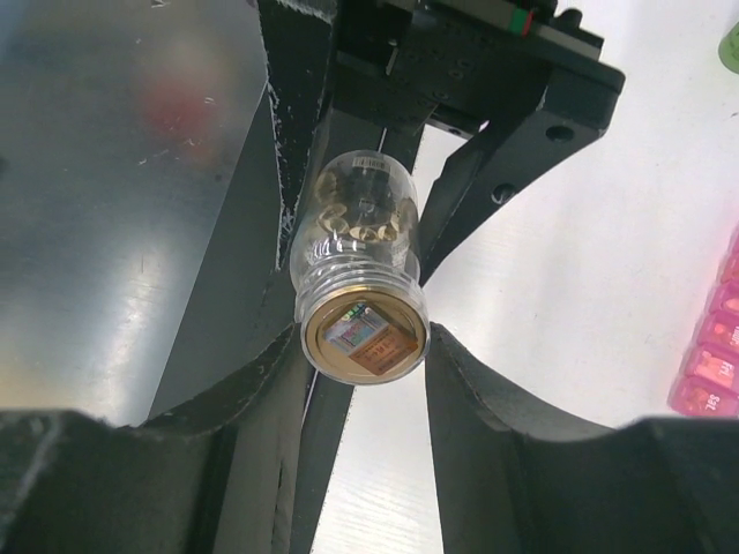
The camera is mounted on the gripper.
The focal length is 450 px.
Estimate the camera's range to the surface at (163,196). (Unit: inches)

16.9

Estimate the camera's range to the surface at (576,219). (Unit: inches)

15.6

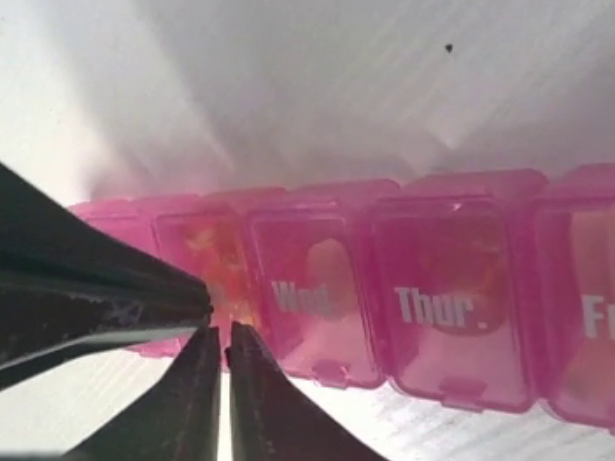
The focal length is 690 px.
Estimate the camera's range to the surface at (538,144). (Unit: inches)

5.3

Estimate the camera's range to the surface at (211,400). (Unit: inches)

3.7

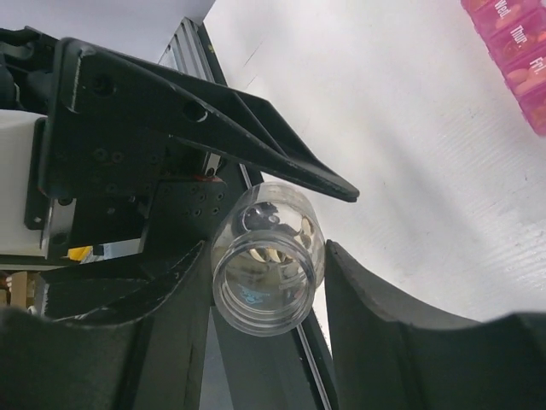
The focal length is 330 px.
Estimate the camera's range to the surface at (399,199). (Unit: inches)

12.1

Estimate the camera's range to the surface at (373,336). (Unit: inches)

2.8

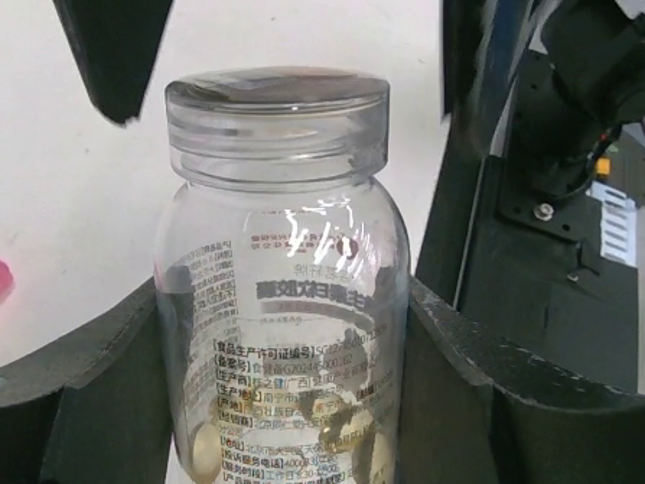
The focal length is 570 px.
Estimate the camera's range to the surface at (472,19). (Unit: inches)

3.5

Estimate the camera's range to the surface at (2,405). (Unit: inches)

2.3

